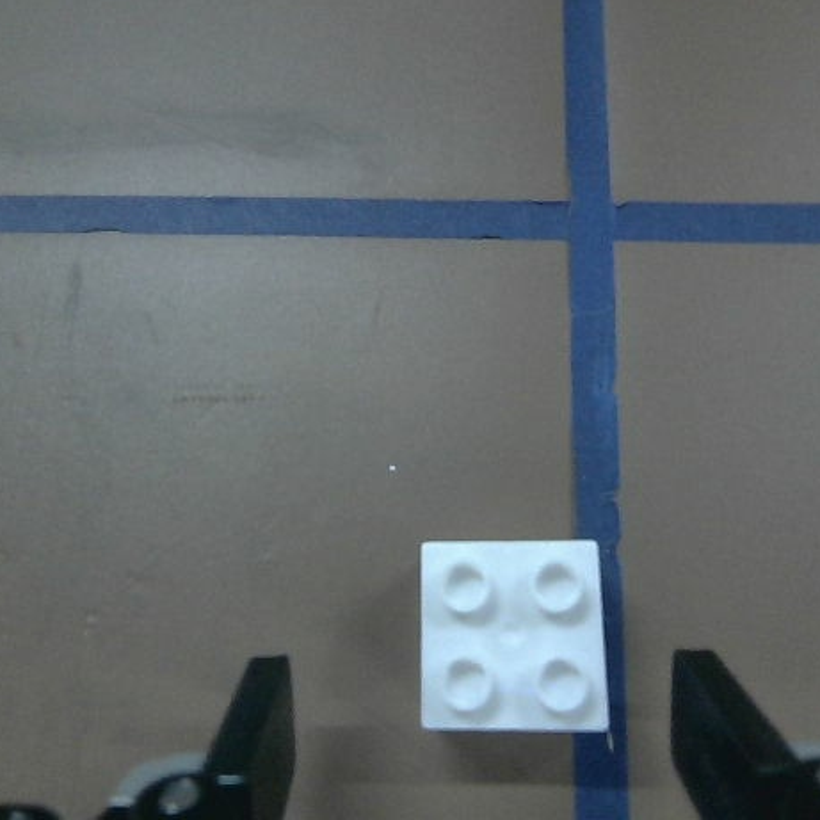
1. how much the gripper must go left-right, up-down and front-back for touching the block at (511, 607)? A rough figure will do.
4 millimetres to the right, 22 millimetres up, 12 millimetres back
